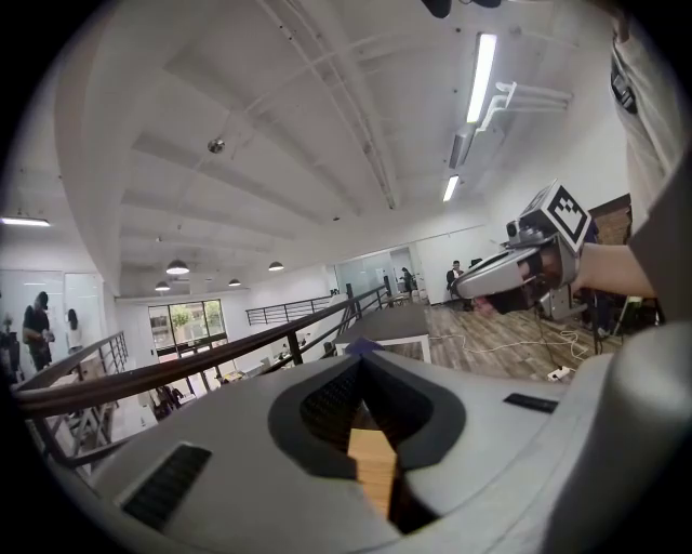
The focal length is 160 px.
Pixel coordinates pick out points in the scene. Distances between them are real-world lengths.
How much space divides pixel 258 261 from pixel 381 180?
6.40 meters

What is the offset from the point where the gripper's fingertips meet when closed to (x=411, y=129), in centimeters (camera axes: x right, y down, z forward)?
(96.7, -254.5, 205.1)

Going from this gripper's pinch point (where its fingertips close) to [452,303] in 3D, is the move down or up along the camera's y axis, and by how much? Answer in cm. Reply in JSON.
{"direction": "down", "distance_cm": 86.7}

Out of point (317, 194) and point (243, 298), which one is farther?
point (243, 298)

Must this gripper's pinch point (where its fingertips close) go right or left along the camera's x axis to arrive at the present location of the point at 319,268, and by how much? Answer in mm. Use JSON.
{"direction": "left", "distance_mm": 1296}

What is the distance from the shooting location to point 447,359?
6.071ft

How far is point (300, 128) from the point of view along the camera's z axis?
1978mm

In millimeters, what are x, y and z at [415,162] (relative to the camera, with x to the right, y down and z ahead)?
(1366, -2494, 3100)

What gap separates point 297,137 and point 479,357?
13.705ft

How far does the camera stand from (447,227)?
4804mm

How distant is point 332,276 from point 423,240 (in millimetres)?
3487

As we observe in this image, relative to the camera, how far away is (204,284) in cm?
528.1

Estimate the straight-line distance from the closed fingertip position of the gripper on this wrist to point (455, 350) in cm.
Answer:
260.0

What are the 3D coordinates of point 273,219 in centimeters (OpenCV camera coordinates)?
(-257.6, -176.0, 471.4)

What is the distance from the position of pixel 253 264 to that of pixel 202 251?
2620 millimetres

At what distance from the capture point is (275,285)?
6.59 m

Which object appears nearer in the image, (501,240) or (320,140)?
(320,140)

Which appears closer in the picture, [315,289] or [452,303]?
[452,303]

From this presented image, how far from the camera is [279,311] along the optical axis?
6548 millimetres

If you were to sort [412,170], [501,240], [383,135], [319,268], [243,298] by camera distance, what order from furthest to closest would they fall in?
1. [243,298]
2. [319,268]
3. [501,240]
4. [412,170]
5. [383,135]

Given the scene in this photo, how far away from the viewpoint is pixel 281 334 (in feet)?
3.39

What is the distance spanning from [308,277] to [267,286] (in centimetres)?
221.6

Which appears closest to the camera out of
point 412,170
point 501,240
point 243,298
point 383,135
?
point 383,135

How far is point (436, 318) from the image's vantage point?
3.69 metres

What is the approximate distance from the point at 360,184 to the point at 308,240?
315.4 centimetres

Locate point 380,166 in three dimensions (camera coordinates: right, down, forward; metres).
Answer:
(0.510, -2.163, 2.884)

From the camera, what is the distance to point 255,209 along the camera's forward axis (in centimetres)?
391.1
